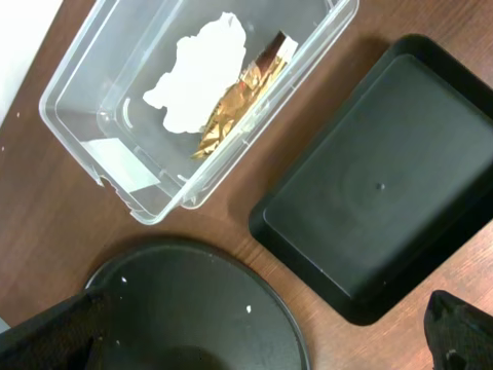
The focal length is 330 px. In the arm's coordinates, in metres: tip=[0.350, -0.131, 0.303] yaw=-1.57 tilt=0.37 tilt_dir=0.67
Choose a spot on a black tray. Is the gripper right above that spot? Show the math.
Black tray: at (426, 153)
Spot straight below the gripper: (329, 178)
Error right in the image: about 0.105 m
Error up in the image: about 0.032 m
Image right, in the arm's axes = (cos(yaw), sin(yaw)) = (cos(-1.57), sin(-1.57)) = (0.001, -1.000)
Image up, in the arm's axes = (-sin(yaw), cos(yaw)) = (1.000, 0.001)
Move = error right * image right + error up * image up = 0.105 * (0.001, -1.000) + 0.032 * (1.000, 0.001) = (0.032, -0.105) m
New position = tip + move = (0.350, -0.131) + (0.032, -0.105) = (0.382, -0.236) m
Length of the move = sqrt(0.032^2 + (-0.105)^2) = 0.110 m
Lined up (within 0.02 m)? 0.110 >= 0.02, so no
